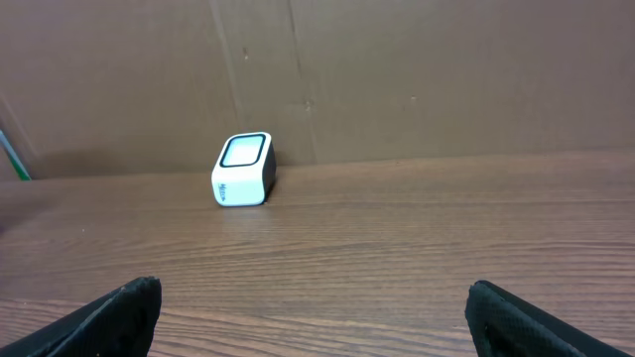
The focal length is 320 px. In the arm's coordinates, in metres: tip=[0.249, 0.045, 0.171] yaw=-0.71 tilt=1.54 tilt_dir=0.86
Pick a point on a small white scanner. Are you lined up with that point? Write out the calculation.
Small white scanner: at (243, 173)
Going straight down, the gripper lands: below the image
Error right in the image ≈ -0.136 m
Error up in the image ≈ 0.396 m
Image right, in the arm's axes = (cos(yaw), sin(yaw)) = (cos(-0.71), sin(-0.71)) = (0.758, -0.652)
Image up, in the arm's axes = (-sin(yaw), cos(yaw)) = (0.652, 0.758)
Move = error right × image right + error up × image up = -0.136 × (0.758, -0.652) + 0.396 × (0.652, 0.758) = (0.155, 0.389) m
Goal = tip + move = (0.249, 0.045) + (0.155, 0.389) = (0.404, 0.434) m
Length of the move = √(0.155² + 0.389²) = 0.419 m
Lined up (within 0.02 m)? 0.419 ≥ 0.02, so no
